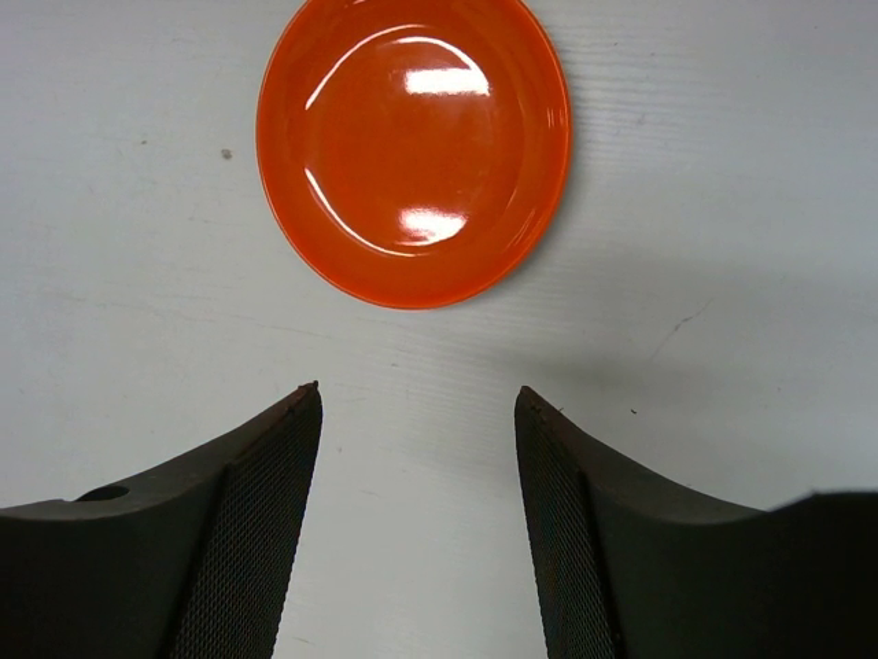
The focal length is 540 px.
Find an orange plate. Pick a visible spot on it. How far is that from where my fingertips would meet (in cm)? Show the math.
Where the fingertips would meet: pixel (416, 397), depth ≈ 14.9 cm
Orange plate: pixel (413, 117), depth ≈ 25.4 cm
Forward = object depth − fingertip depth = 25.4 − 14.9 = 10.5 cm
Right of the fingertips ≈ -0.6 cm
Down from the fingertips ≈ -12.1 cm
Straight-line distance = √(forward² + right² + down²) = √(10.5² + (-0.6)² + (-12.1)²) = 16.0 cm
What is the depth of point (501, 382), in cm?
28.3
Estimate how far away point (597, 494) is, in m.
0.076
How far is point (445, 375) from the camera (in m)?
0.291
